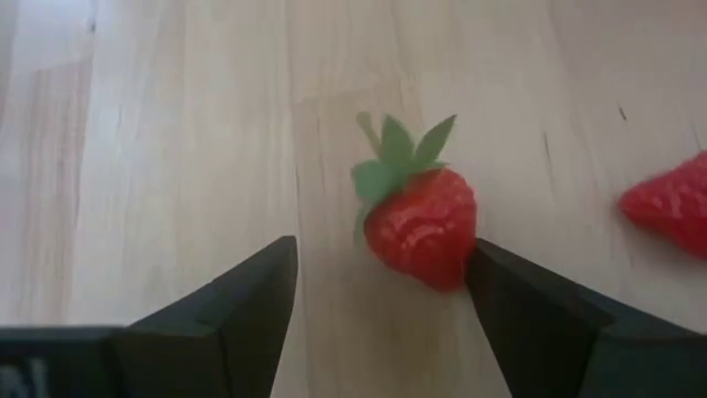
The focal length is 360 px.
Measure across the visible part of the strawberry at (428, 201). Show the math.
True size ≈ 3.4 cm
Edge pixels: (362, 201), (475, 201)
Apparent size = 475 - 362 = 113 px
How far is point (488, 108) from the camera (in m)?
0.111
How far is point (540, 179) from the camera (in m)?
0.104
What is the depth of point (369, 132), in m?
0.117
